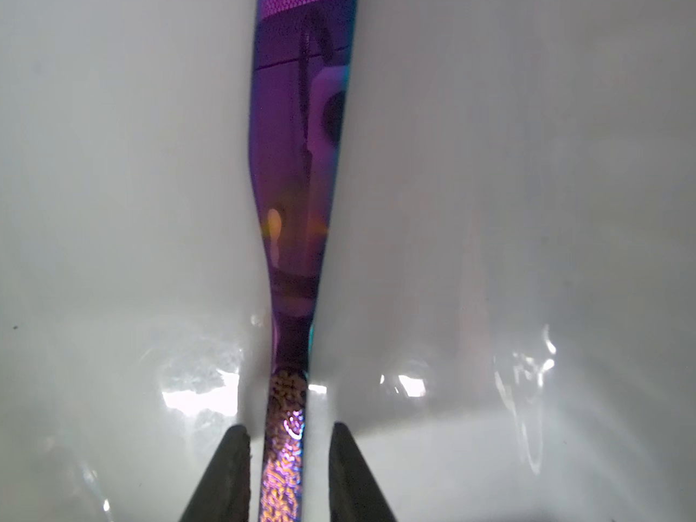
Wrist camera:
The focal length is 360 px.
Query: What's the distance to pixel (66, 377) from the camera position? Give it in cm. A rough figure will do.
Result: 9 centimetres
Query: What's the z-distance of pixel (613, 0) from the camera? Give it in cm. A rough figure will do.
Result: 8 centimetres
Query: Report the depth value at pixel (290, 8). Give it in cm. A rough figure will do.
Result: 6 centimetres
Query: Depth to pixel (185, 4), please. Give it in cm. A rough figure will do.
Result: 7 centimetres
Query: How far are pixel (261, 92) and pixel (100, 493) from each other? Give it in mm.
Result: 122 millimetres
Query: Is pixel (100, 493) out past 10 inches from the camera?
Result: No
